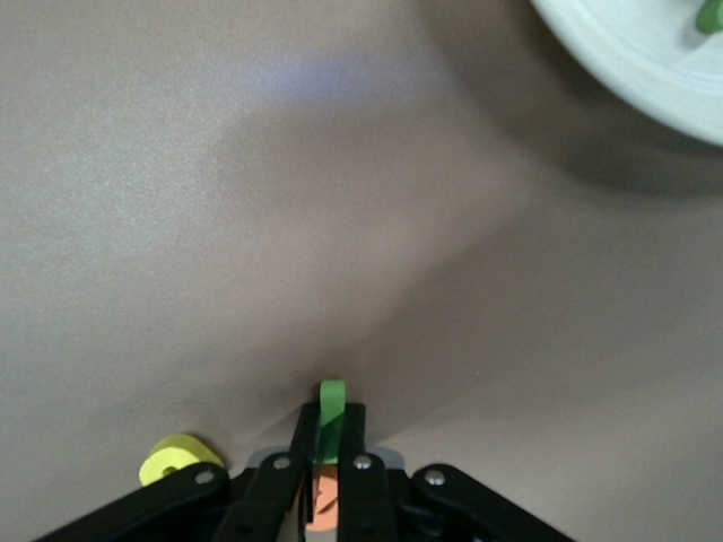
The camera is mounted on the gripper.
**Seen from the camera, which is farther off, pixel (41, 440) or pixel (156, 486)?**
pixel (41, 440)

**At what distance from the camera does pixel (249, 155) appear? I need it in metres. Just the number.**
0.132

**Distance of pixel (257, 49) from the lens? I need it in metres. Just the number.**
0.123

**I want to know how far pixel (2, 190) is from the camera. I need it in metres. Just the number.**
0.131

**Depth of pixel (653, 204) from the viewer? I need it in metres. Just the number.**
0.140

**what is distance of pixel (433, 164) to the camera
I need it in metres. Just the number.**
0.134

